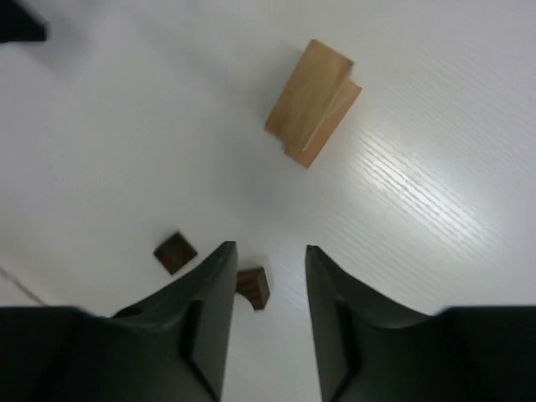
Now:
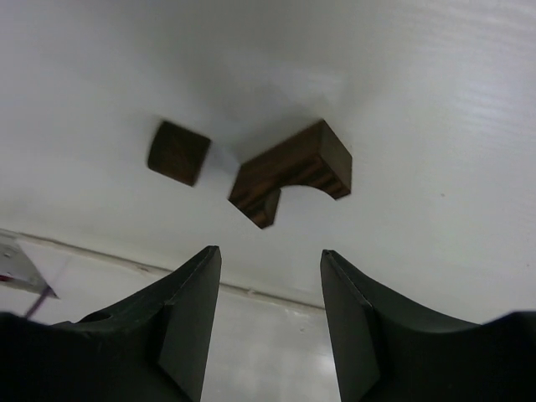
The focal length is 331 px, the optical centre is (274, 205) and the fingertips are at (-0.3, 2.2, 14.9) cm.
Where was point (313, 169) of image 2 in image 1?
[250, 287]
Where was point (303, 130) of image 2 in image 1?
[252, 268]
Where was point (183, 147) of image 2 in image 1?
[181, 251]
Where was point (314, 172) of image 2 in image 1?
[250, 289]
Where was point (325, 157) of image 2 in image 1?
[258, 282]
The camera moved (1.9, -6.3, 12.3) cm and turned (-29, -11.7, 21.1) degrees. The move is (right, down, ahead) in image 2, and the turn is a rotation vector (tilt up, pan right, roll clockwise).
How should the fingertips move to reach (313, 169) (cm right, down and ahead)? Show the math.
Same point in image 1: (250, 287)
Lens distortion: small
Corrected for the turn = (250, 287) rotated by (29, 11.7, -21.1) degrees = (318, 109)
Shift in y = 109 - 169 = -60 px
Pixels from centre = 109 - 205 = -96 px
Depth = (focal length * move down - pixels from centre * move ahead) / shift = (331 * (-6.3) - (-96) * 12.3) / (-60) = (-2085.3 - (-1180.8)) / (-60) = -904.5 / (-60) = 15.1 cm
Right of the camera = (x - centre x) * depth / focal length = (313 - 274) * 15.1 / 331 = 1.8 cm
Down from the camera = (y - centre y) * depth / focal length = (169 - 205) * 15.1 / 331 = -1.6 cm
From the fingertips = (right, down, depth) - fingertips = (1.8, -1.6, 15.1) - (-0.3, 2.2, 14.9) = (2.1, -3.8, 0.2) cm
Between the fingers? no
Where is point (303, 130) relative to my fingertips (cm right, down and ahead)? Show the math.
Same point in image 1: (252, 268)
Lens distortion: small
Corrected for the turn = (252, 268) rotated by (29, 11.7, -21.1) degrees = (313, 90)
Shift in y = 90 - 130 = -40 px
Pixels from centre = 90 - 205 = -115 px
Depth = (focal length * move down - pixels from centre * move ahead) / shift = (331 * (-6.3) - (-115) * 12.3) / (-40) = (-2085.3 - (-1414.5)) / (-40) = -670.8 / (-40) = 16.8 cm
Right of the camera = (x - centre x) * depth / focal length = (303 - 274) * 16.8 / 331 = 1.5 cm
Down from the camera = (y - centre y) * depth / focal length = (130 - 205) * 16.8 / 331 = -3.8 cm
From the fingertips = (right, down, depth) - fingertips = (1.5, -3.8, 16.8) - (-0.3, 2.2, 14.9) = (1.8, -6.0, 1.9) cm
Between the fingers? no
